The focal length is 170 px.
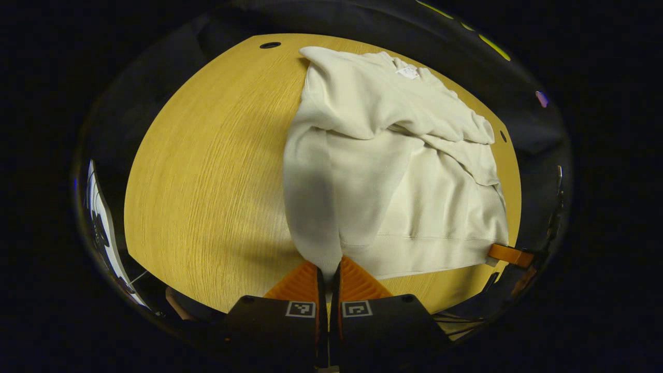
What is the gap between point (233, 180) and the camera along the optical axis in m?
0.145

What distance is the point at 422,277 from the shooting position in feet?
0.598
